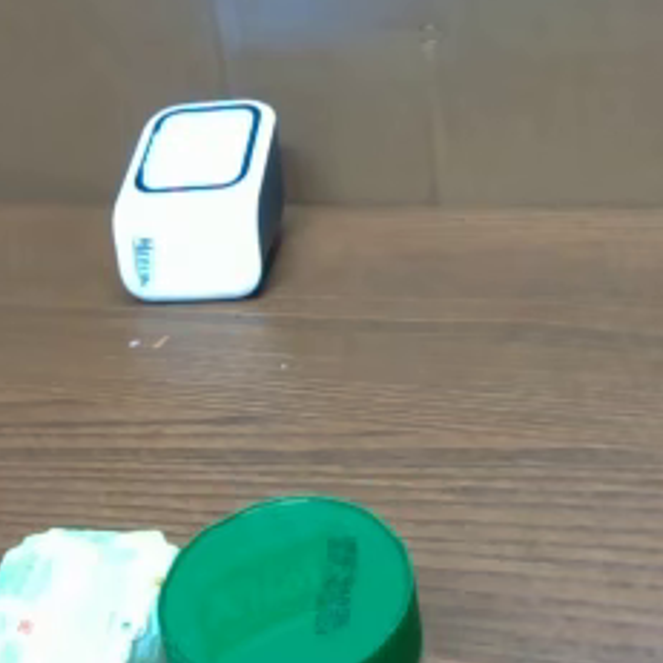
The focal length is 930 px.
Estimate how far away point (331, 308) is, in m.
0.535
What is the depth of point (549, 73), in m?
0.588
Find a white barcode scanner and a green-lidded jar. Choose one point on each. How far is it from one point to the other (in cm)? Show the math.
White barcode scanner: at (196, 222), depth ≈ 54.2 cm
Green-lidded jar: at (291, 618), depth ≈ 22.6 cm
Offset in the image plane ≈ 12.4 cm
Depth offset = 54.2 - 22.6 = 31.6 cm
Straight-line distance = √(offset in the image plane² + depth offset²) = √(12.4² + 31.6²) = 33.9 cm
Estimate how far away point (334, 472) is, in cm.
40.3
